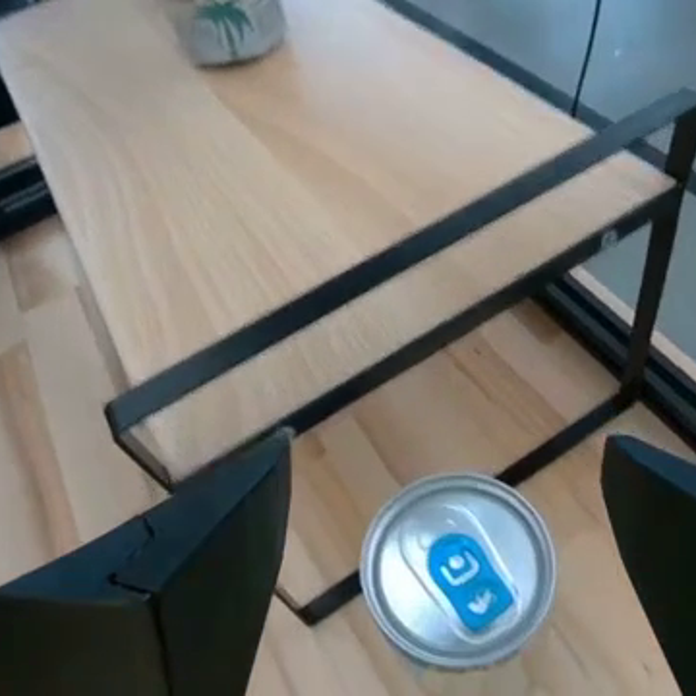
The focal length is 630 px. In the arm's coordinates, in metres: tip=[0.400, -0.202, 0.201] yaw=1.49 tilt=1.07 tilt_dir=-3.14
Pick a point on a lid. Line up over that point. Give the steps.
Lid: pixel (461, 567)
Where the gripper would land: (477, 597)
Error right in the image ≈ -0.004 m
Error up in the image ≈ 0.008 m
Image right, in the arm's axes = (cos(yaw), sin(yaw)) = (cos(1.49), sin(1.49)) = (0.081, 0.997)
Image up, in the arm's axes = (-sin(yaw), cos(yaw)) = (-0.997, 0.081)
Move = error right × image right + error up × image up = -0.004 × (0.081, 0.997) + 0.008 × (-0.997, 0.081) = (-0.008, -0.003) m
Target = tip + move = (0.400, -0.202) + (-0.008, -0.003) = (0.392, -0.205) m
Length of the move = √((-0.008)² + (-0.003)²) = 0.009 m
Lined up already (within 0.02 m)? 0.009 < 0.02, so yes
